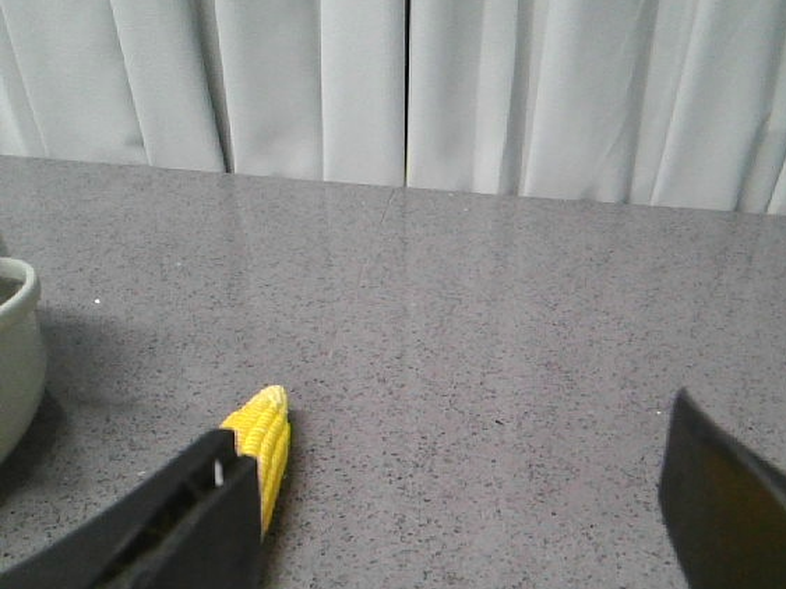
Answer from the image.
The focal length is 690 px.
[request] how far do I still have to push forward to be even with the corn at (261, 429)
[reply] approx. 8.8 in
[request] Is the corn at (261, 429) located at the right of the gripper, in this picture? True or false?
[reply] false
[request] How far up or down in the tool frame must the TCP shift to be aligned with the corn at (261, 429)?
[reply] down: 5.3 in
